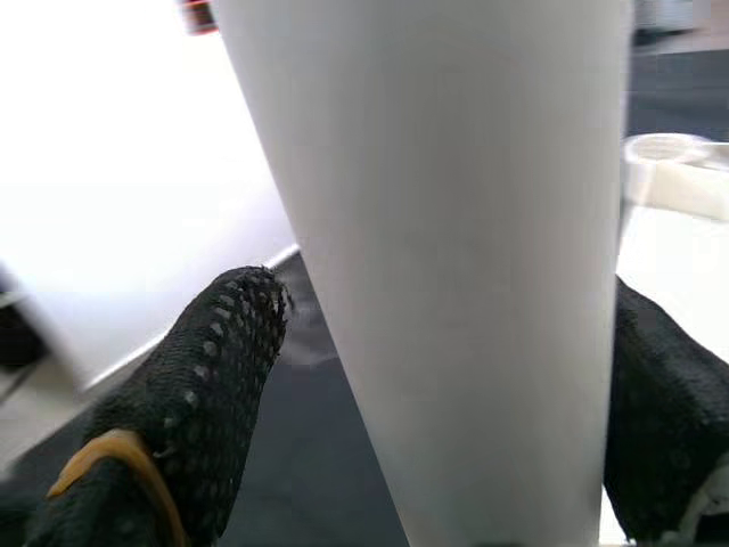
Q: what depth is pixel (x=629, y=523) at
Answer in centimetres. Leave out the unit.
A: 6.7
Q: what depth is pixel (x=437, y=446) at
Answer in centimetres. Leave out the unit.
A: 6.2
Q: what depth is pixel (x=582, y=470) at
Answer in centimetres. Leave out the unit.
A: 6.4
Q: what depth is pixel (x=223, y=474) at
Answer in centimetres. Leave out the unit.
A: 6.3
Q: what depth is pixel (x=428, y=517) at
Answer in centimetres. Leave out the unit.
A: 7.2
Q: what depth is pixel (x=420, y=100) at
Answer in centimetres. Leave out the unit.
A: 4.2
